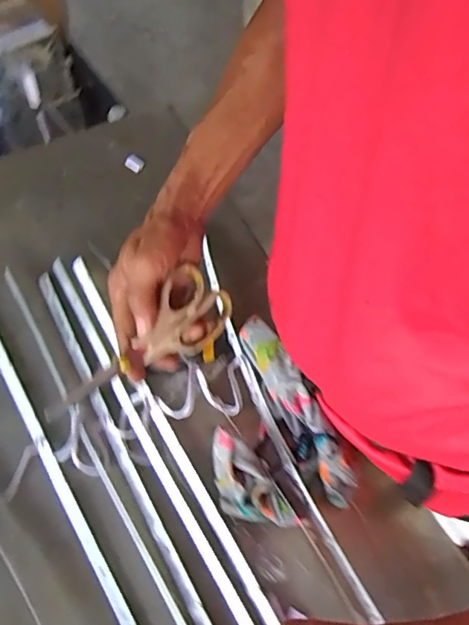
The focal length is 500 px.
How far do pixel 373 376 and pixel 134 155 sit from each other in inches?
21.66

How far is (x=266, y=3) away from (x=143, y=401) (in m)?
0.399

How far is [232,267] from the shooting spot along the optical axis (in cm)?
65.9

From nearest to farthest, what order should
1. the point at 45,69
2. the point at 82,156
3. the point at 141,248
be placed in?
the point at 141,248, the point at 82,156, the point at 45,69

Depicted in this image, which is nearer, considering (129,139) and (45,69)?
(129,139)

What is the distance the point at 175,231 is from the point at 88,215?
321 millimetres

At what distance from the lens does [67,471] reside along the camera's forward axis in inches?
20.15

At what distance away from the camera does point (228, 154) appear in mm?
449

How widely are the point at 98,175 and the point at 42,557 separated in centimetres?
50.2

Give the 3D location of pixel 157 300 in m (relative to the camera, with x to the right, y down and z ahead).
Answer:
(-0.067, -0.010, 0.431)

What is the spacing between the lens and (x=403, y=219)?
236mm

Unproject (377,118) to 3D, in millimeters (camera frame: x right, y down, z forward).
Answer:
(63, -85, 218)

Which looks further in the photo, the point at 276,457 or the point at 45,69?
the point at 45,69

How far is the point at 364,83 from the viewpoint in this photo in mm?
219

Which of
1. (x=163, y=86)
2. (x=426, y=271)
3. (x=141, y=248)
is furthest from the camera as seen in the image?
(x=163, y=86)

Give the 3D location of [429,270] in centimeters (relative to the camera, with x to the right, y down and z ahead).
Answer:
(9.6, -2.1, 24.6)

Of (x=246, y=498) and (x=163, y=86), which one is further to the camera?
(x=163, y=86)

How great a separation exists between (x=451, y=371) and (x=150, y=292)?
0.240 m

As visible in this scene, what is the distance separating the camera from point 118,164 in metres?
0.743

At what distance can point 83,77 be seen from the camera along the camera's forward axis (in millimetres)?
1046

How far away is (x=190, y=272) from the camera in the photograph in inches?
17.92

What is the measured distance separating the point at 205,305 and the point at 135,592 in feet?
0.942

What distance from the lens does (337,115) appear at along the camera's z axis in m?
0.242
